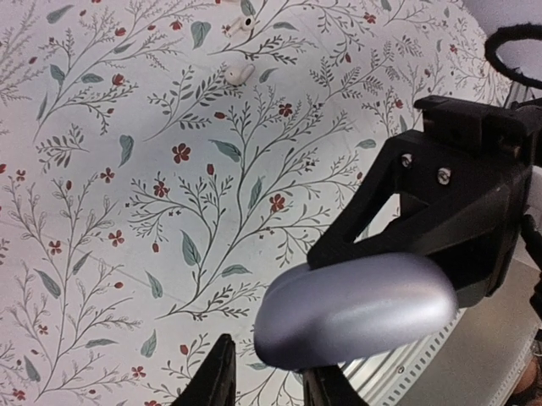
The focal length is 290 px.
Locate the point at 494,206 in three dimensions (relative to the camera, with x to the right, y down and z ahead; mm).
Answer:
(81, 3, 82)

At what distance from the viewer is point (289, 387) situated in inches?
10.38

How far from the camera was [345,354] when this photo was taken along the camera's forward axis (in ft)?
0.212

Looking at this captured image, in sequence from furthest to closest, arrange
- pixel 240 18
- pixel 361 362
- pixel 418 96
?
1. pixel 418 96
2. pixel 361 362
3. pixel 240 18

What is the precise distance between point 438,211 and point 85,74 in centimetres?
28.6

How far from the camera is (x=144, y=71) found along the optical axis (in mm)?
230

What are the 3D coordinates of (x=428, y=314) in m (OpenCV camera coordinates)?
(0.041, 0.030, 0.063)

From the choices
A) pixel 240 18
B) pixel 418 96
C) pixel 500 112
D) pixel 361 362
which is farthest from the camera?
pixel 418 96

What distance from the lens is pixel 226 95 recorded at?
0.819 feet

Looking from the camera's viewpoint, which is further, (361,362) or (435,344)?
(435,344)

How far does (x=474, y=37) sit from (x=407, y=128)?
0.930 feet

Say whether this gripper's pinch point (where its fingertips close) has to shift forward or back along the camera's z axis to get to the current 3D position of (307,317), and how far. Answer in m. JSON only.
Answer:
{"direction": "back", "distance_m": 0.028}

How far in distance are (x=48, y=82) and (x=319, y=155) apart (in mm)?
275

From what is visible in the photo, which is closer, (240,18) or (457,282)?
(457,282)

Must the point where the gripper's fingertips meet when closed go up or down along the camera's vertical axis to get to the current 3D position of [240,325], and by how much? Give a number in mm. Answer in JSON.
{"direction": "down", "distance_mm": 66}

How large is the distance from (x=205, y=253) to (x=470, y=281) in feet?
0.664

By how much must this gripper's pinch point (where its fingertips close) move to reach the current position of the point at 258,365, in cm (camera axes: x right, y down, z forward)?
(-1.0, 11.5, 16.2)

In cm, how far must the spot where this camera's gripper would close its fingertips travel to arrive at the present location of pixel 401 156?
9.6

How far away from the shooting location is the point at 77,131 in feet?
0.701

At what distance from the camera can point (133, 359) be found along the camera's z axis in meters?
0.224

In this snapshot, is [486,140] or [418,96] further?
[418,96]

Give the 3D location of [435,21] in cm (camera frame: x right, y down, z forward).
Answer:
(25.3, -26.9, 33.0)

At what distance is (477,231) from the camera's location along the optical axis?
8.6 cm

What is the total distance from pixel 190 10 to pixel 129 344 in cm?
32.8

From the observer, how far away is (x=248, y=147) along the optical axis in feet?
0.836

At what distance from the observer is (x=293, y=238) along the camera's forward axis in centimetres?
26.5

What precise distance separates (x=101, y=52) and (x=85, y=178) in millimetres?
121
